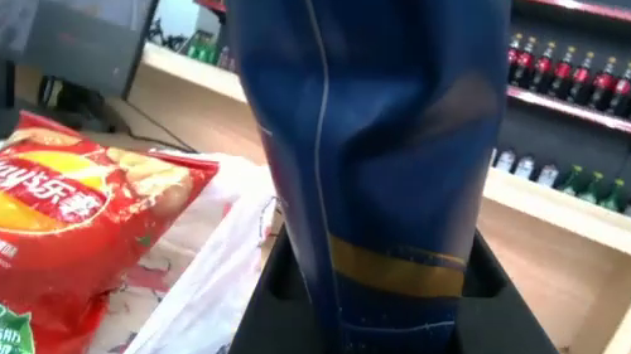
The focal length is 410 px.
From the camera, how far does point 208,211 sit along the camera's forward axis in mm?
371

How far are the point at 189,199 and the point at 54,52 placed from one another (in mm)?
496

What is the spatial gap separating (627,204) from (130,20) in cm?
181.5

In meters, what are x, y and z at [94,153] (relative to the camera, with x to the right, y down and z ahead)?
(-0.169, -0.018, 0.322)

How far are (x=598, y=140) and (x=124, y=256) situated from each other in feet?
7.407

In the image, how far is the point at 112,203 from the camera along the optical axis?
298 millimetres

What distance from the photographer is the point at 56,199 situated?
279mm

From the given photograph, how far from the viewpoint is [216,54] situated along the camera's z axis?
2.251 meters

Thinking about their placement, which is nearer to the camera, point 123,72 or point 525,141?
point 123,72

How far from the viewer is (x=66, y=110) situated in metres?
0.852

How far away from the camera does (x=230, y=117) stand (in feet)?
2.328

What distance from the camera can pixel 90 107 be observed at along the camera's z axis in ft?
2.825

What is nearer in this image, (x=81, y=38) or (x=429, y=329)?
(x=429, y=329)

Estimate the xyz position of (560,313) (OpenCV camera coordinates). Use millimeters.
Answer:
(304, 170, 484)

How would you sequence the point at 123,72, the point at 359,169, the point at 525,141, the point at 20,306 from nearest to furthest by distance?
the point at 359,169, the point at 20,306, the point at 123,72, the point at 525,141

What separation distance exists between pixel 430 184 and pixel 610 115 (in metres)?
2.449

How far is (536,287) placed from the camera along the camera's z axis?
1.630 ft

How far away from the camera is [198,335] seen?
10.64 inches

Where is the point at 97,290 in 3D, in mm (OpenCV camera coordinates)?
(-155, 81, 297)

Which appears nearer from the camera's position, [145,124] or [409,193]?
[409,193]

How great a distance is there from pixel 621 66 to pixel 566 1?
1.445 feet

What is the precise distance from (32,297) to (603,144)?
232.3 cm

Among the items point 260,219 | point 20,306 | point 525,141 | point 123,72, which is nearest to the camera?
point 20,306
